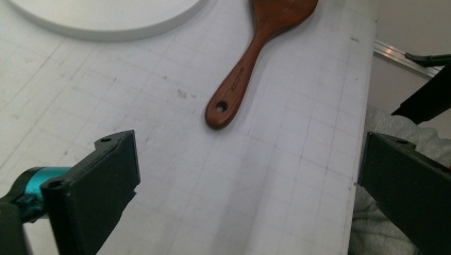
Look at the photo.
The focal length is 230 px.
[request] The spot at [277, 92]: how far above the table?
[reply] 0.0 cm
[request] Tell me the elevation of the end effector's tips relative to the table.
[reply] 7.0 cm
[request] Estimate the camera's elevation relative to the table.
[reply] 17.6 cm
